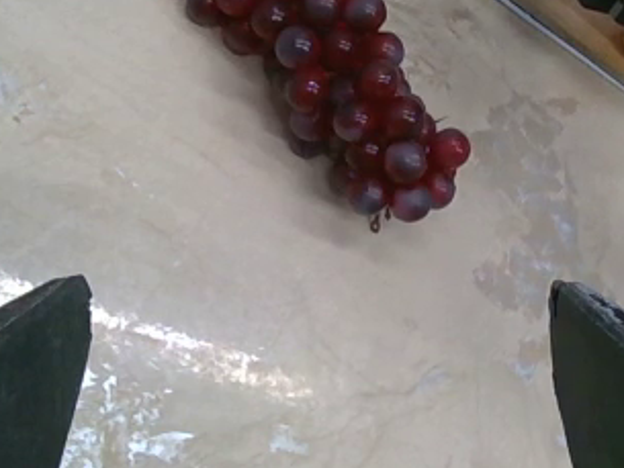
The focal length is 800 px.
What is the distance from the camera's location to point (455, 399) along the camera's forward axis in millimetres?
432

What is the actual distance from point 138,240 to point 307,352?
0.098 metres

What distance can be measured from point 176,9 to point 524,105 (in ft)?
0.790

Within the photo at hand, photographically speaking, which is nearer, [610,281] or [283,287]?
[283,287]

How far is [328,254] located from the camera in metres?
0.408

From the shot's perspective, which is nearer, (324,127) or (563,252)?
(324,127)

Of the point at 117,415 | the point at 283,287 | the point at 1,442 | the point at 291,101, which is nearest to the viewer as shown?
the point at 1,442

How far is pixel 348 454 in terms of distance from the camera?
391 mm

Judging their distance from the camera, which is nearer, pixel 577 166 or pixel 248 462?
pixel 248 462

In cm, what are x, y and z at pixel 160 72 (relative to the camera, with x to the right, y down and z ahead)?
(-7.1, -7.7, 37.7)

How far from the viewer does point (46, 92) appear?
1.137 ft

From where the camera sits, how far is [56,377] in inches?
5.39

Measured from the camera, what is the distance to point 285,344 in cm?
38.5

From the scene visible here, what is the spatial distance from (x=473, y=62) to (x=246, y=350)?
0.241 meters

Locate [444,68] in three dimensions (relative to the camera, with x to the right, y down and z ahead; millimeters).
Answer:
(81, -101, 479)

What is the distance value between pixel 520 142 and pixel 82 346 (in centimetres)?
39.9

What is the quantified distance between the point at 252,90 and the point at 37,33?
105 millimetres

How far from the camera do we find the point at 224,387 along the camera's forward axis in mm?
364

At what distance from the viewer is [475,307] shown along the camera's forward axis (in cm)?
45.3

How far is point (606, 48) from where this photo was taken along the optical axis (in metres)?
0.551

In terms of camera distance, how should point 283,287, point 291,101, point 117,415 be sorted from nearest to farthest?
point 117,415
point 291,101
point 283,287

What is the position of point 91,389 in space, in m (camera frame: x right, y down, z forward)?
(-0.089, 0.063, 0.334)

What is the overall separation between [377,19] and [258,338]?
6.26 inches
